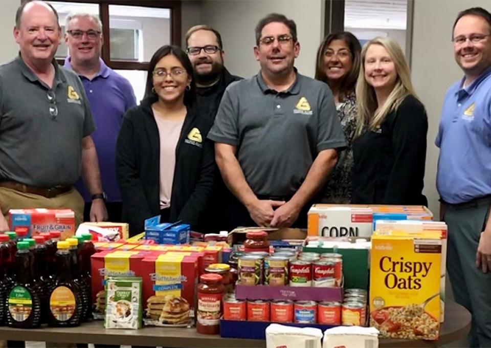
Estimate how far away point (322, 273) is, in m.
1.647
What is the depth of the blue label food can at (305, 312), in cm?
161.3
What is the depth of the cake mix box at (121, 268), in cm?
177.9
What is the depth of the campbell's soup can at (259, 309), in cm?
164.0
